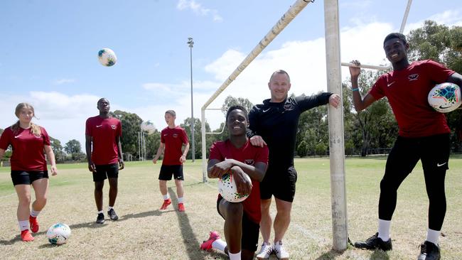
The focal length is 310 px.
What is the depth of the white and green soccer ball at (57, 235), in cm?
434.4
